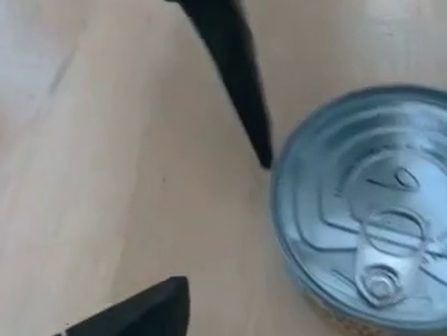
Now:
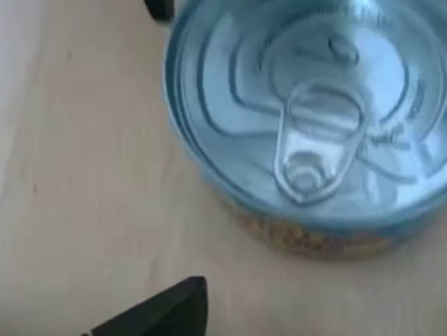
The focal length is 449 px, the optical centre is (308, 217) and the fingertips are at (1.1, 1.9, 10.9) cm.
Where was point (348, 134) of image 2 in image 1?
[413, 249]
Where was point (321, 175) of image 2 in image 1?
[392, 283]
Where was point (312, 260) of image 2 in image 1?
out of view
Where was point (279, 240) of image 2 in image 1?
[354, 331]
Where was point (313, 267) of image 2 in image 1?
out of view
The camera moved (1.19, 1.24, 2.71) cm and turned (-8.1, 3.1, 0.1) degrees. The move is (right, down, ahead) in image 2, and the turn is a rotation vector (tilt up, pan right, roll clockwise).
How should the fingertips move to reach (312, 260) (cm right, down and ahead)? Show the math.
Match in image 1: out of view, so can't triangulate
Depth by eye ≈ 12.7 cm
Right of the camera = (x - centre x) × depth / focal length = (312 - 308) × 12.7 / 449 = 0.1 cm
Down from the camera = (y - centre y) × depth / focal length = (260 - 217) × 12.7 / 449 = 1.2 cm
From the fingertips = (right, down, depth) - fingertips = (0.1, 1.2, 12.7) - (1.1, 1.9, 10.9) = (-1.0, -0.7, 1.8) cm
Would the fingertips close on that exact spot? no
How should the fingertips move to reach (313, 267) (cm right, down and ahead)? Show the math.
Match in image 1: out of view, so can't triangulate
Depth by eye ≈ 12.6 cm
Right of the camera = (x - centre x) × depth / focal length = (313 - 308) × 12.6 / 449 = 0.1 cm
Down from the camera = (y - centre y) × depth / focal length = (267 - 217) × 12.6 / 449 = 1.4 cm
From the fingertips = (right, down, depth) - fingertips = (0.1, 1.4, 12.6) - (1.1, 1.9, 10.9) = (-1.0, -0.5, 1.7) cm
Would the fingertips close on that exact spot? no
